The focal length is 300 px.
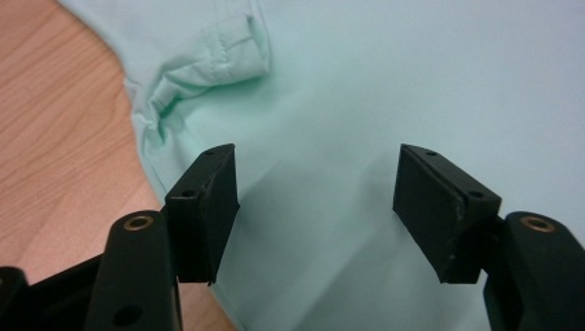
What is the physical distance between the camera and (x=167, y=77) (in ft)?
0.38

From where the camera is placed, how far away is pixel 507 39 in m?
0.13

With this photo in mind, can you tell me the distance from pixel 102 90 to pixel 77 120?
0.02 m

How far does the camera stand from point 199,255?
0.228 feet

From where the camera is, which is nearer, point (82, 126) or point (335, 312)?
point (335, 312)

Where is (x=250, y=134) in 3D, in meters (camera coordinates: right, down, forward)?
(-0.015, -0.011, 0.106)

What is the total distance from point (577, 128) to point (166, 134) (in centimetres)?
15.1

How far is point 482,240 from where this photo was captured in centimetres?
6.7

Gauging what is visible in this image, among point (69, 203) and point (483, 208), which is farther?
point (69, 203)

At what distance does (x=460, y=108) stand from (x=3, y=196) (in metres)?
0.18

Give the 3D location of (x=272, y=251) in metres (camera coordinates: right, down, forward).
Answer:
(-0.006, 0.026, 0.090)

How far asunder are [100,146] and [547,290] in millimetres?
145

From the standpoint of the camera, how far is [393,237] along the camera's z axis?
3.65 inches

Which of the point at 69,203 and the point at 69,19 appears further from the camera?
the point at 69,19

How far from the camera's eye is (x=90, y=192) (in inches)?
4.54

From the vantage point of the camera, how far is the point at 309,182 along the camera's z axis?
9.9cm

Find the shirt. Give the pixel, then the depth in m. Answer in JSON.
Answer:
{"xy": [387, 104], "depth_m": 0.115}

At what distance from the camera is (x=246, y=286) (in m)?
0.09
